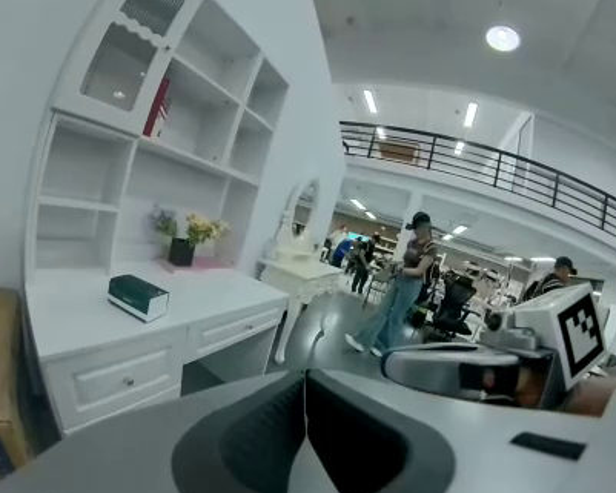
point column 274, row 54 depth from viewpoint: 1.30 meters
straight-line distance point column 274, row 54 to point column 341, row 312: 3.22 meters
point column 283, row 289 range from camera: 1.82 meters
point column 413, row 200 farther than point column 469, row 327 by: 1.22 meters
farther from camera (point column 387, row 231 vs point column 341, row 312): Point column 387, row 231
